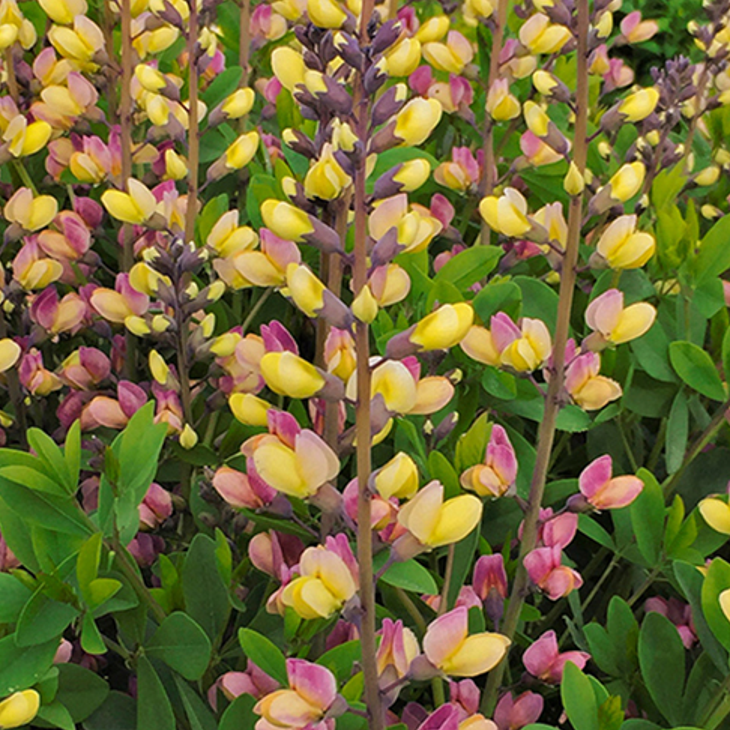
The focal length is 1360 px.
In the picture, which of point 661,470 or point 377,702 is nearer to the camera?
point 377,702

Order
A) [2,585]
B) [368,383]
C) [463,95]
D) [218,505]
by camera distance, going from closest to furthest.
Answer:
[368,383] → [2,585] → [218,505] → [463,95]

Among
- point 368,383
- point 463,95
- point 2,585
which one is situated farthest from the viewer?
point 463,95

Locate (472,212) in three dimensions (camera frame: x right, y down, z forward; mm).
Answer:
(143, -203, 1801)

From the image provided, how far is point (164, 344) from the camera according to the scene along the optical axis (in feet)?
4.63

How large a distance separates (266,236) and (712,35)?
1.23 m

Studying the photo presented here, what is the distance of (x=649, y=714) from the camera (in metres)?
1.37

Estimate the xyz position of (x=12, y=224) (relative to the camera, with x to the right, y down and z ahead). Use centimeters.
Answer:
(-40, -16, 156)

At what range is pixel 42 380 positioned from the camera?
1.46 m

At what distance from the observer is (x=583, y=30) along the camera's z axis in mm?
1214

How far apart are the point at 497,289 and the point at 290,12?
0.59 metres

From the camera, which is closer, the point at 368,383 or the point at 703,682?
the point at 368,383

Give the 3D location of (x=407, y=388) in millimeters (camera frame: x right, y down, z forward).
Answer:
(31, 16, 977)

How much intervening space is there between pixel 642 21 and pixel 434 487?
3.16ft

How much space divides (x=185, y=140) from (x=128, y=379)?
0.28m

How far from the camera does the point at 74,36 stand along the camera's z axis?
152 centimetres

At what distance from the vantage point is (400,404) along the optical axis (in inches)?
38.7

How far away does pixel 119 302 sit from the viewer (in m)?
1.37

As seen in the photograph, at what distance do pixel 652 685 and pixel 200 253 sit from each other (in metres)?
0.60

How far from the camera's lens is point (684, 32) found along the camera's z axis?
253 inches

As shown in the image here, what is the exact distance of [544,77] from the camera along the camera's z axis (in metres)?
1.39

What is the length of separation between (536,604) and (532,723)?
25 centimetres

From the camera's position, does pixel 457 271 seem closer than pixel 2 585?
No
